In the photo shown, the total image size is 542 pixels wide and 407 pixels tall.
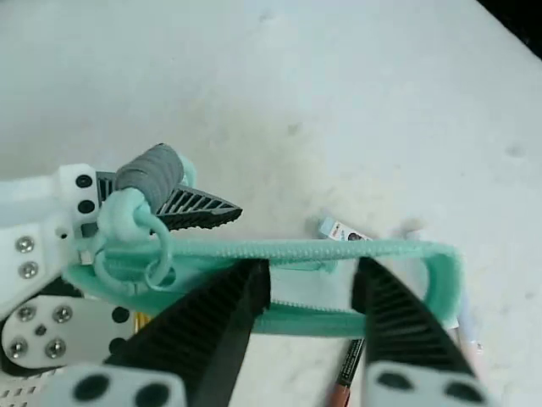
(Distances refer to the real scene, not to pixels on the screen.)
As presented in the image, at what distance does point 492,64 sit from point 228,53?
0.750ft

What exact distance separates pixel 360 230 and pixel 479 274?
0.345 feet

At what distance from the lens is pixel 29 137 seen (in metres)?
0.287

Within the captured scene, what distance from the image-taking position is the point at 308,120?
0.310 m

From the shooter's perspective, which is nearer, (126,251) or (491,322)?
(126,251)

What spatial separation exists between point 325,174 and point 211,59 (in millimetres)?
130

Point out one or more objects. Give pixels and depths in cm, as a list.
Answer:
- mint green pouch [296,249]: 12.3 cm
- reddish pen [343,373]: 29.1 cm

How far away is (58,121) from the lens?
0.952ft

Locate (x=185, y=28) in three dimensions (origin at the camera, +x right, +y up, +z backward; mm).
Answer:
(-74, 141, -308)

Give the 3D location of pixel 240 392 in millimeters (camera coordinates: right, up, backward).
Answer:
(-28, -139, -283)

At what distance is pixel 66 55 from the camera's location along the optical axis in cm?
29.6

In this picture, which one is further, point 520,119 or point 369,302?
point 520,119

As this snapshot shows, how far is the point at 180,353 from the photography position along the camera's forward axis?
0.085m

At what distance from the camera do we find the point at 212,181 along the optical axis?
11.61 inches

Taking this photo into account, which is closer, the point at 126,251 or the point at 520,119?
the point at 126,251

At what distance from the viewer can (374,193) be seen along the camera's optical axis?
0.309 meters

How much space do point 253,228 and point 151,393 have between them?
0.735 ft

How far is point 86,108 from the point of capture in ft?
0.961
